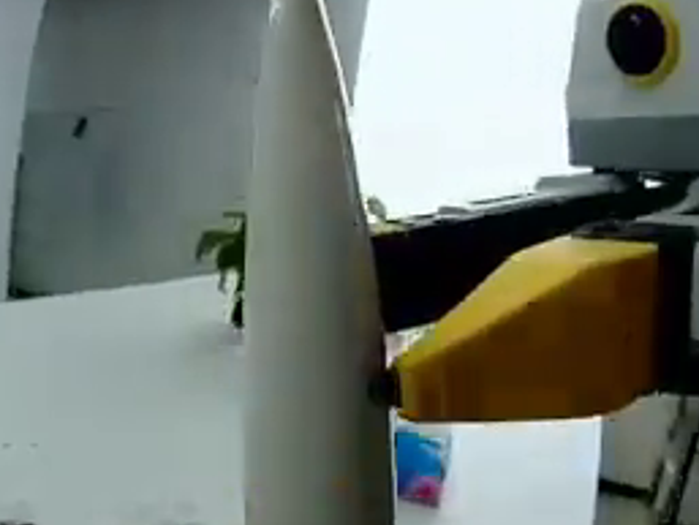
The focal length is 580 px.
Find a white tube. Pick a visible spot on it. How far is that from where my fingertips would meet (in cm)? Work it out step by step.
Where the fingertips would meet: at (310, 523), depth: about 12.4 cm
White tube: at (319, 485), depth: about 8.7 cm
Forward = object depth - fingertip depth = 8.7 - 12.4 = -3.7 cm
Right of the fingertips: about 0.2 cm
Down from the fingertips: about -2.2 cm
Distance = sqrt(forward^2 + right^2 + down^2) = sqrt((-3.7)^2 + 0.2^2 + (-2.2)^2) = 4.3 cm
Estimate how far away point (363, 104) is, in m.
2.601
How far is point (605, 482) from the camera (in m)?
2.242
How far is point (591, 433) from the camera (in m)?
0.860
